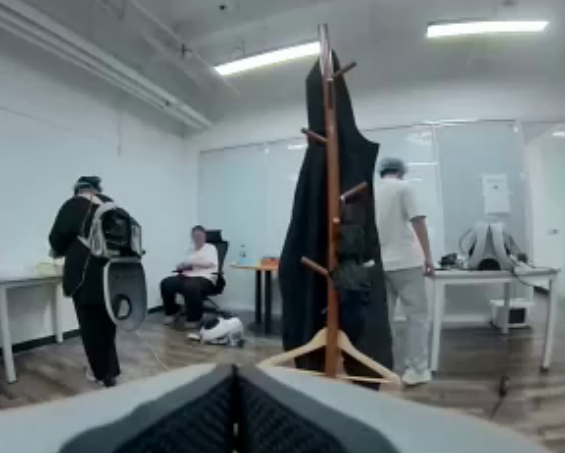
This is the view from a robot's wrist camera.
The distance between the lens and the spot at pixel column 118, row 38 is 2.8 m.
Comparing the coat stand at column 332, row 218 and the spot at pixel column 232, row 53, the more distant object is the spot at pixel column 232, row 53.
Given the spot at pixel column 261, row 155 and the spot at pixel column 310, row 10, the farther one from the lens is the spot at pixel column 261, row 155.
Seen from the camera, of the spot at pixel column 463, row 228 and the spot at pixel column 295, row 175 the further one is the spot at pixel column 295, row 175.
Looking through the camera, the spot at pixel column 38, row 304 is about 2.2 m away.
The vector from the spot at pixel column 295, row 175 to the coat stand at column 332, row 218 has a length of 3.2 m.
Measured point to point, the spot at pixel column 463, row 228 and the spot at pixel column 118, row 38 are 4.7 m apart.
